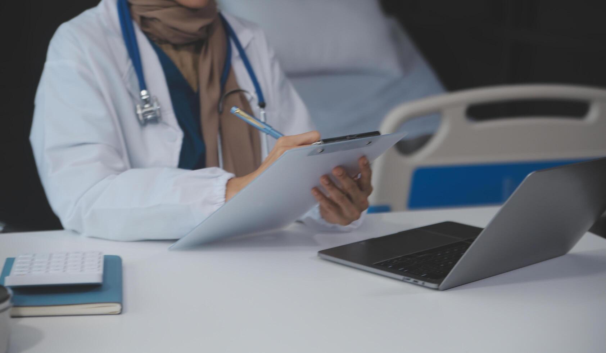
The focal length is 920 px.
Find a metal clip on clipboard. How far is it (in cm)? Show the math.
Position in the image: (348, 138)
Opposite edges: (311, 143), (380, 133)
Size in the image = sqrt((380 - 311)^2 + (143 - 133)^2) = 70 px
True size ≈ 10.1 cm
Depth = focal length * true size / size in the image = 920 * 10.1 / 70 = 132.7 cm
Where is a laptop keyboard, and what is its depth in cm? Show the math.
Position in the image: (428, 261)
Opposite edges: (374, 264), (474, 239)
Size in the image = sqrt((474 - 374)^2 + (264 - 239)^2) = 103 px
True size ≈ 15.2 cm
Depth = focal length * true size / size in the image = 920 * 15.2 / 103 = 135.8 cm
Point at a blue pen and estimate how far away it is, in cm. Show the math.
Position in the image: (256, 122)
Opposite edges: (231, 108), (281, 136)
Size in the image = sqrt((281 - 231)^2 + (136 - 108)^2) = 57 px
True size ≈ 9.9 cm
Depth = focal length * true size / size in the image = 920 * 9.9 / 57 = 159.8 cm
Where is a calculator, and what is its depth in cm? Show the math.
Position in the image: (56, 269)
Opposite edges: (4, 279), (102, 266)
Size in the image = sqrt((102 - 4)^2 + (279 - 266)^2) = 99 px
True size ≈ 13.2 cm
Depth = focal length * true size / size in the image = 920 * 13.2 / 99 = 122.7 cm
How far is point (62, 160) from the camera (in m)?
1.612
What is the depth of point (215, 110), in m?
1.930
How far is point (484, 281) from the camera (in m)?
1.314
